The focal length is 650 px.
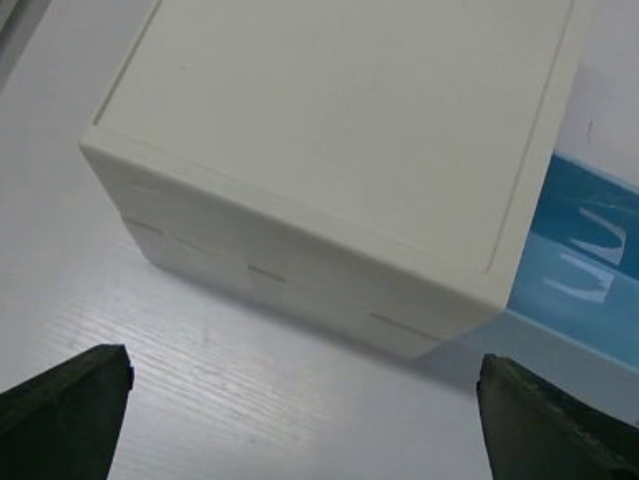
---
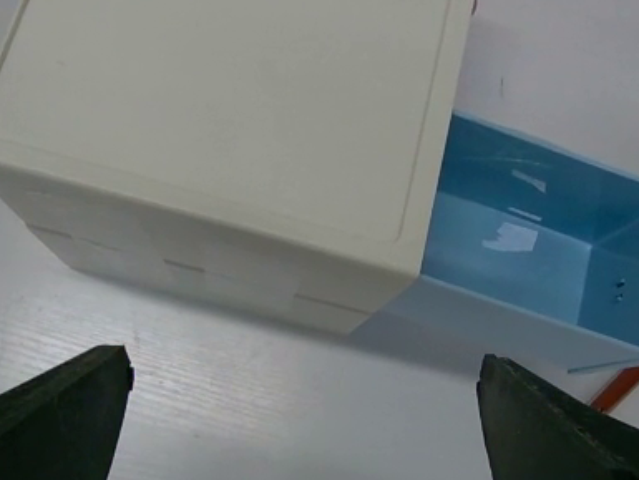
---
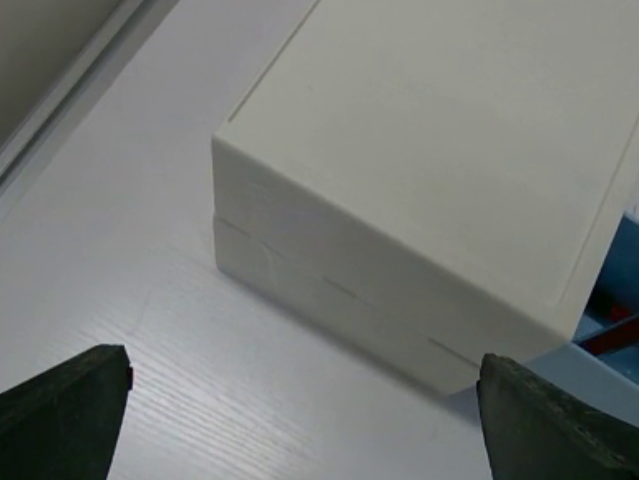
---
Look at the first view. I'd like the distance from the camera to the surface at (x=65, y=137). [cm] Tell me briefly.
It's 41cm away.
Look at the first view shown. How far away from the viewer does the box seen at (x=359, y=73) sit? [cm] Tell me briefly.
I'd estimate 26cm.
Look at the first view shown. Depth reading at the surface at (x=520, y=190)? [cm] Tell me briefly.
Estimated at 25cm.
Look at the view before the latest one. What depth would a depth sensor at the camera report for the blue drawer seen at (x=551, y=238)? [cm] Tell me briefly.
The camera is 33cm from the blue drawer seen at (x=551, y=238).
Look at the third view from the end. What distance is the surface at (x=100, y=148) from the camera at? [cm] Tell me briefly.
Somewhere near 24cm.
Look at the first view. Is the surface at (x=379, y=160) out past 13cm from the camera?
yes
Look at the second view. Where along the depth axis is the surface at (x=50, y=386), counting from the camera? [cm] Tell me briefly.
Close to 11cm.
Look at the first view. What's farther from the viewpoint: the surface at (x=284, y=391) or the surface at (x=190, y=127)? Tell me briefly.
That would be the surface at (x=284, y=391).
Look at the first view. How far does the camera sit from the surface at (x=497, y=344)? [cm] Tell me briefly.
It's 28cm away.
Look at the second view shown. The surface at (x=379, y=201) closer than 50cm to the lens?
yes
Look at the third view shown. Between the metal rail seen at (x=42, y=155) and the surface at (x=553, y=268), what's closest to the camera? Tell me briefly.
The surface at (x=553, y=268) is closest.
